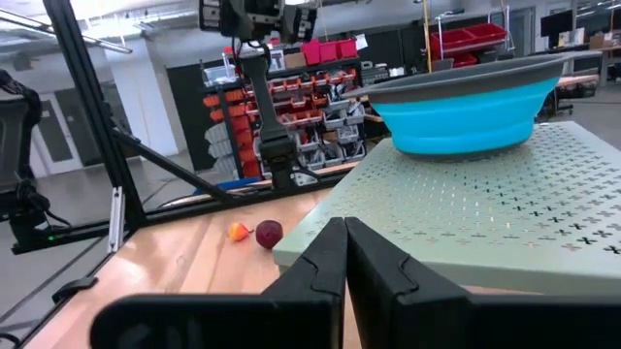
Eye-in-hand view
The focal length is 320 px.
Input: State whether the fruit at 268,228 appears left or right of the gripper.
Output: Easy: left.
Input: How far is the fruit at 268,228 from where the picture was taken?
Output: About 51.1 cm.
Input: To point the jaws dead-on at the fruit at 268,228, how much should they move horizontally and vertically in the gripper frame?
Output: Move the gripper 8.2 cm to the left and 20.3 cm down.
